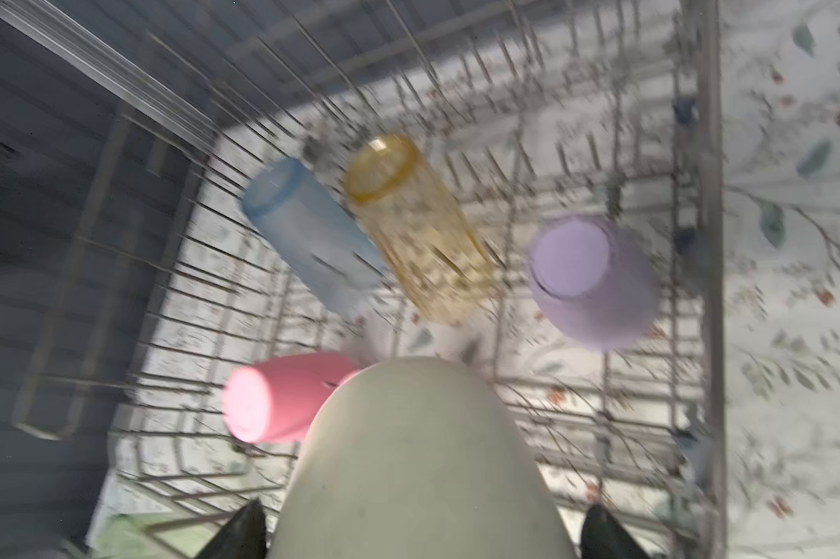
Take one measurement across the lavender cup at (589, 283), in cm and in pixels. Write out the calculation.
Real size ~ 6.7 cm
Opposite edges: (540, 310), (644, 255)
Size in the image = sqrt((644 - 540)**2 + (310 - 255)**2) = 118 px
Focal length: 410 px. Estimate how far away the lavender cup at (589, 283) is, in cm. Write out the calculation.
Distance from the camera = focal length * real size / size in the image = 410 * 6.7 / 118 = 23.3 cm
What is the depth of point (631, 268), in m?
0.226
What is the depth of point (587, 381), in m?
0.344
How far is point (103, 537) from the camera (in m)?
0.400
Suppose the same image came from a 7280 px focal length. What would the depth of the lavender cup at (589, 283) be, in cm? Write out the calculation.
Distance from the camera = focal length * real size / size in the image = 7280 * 6.7 / 118 = 413.4 cm
